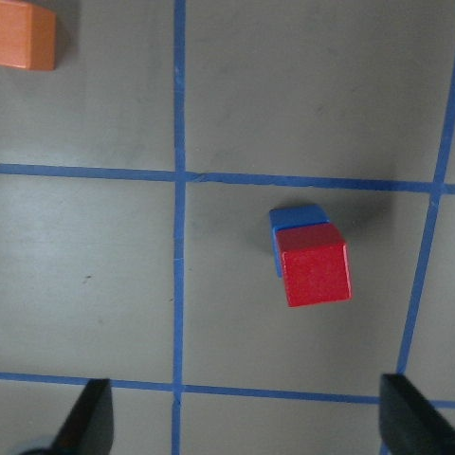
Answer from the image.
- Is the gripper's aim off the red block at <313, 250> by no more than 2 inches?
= No
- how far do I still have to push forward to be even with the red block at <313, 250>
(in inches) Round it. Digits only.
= 7
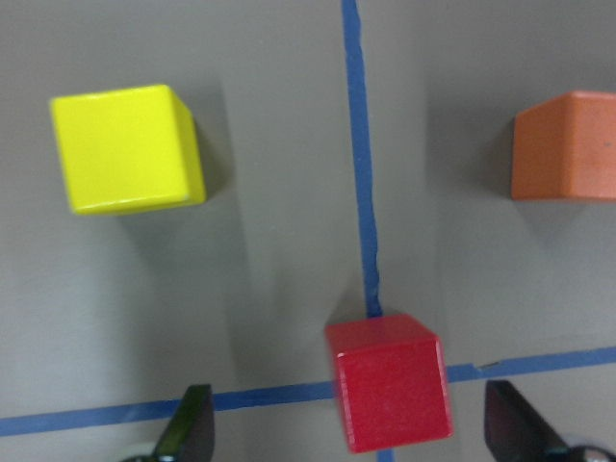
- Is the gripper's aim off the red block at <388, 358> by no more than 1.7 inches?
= Yes
